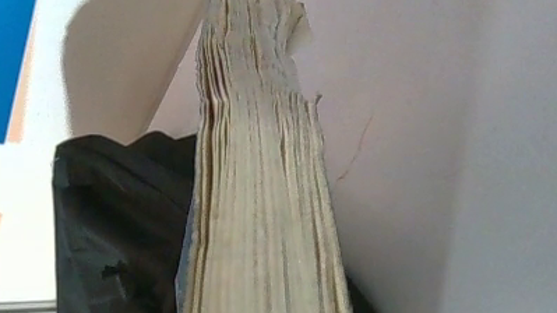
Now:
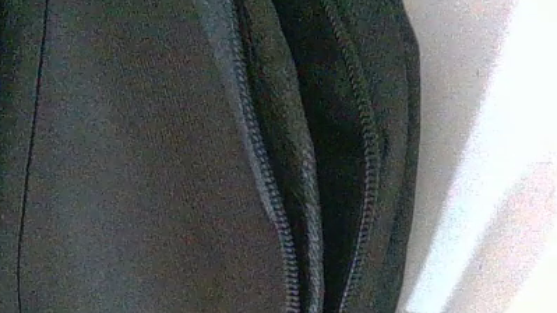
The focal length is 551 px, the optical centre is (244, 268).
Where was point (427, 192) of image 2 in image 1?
out of view
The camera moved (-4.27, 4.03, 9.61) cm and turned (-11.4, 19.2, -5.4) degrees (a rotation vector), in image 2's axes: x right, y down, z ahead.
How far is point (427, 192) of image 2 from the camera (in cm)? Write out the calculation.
Same point in image 1: out of view, so can't triangulate
Estimated depth ≈ 19.1 cm
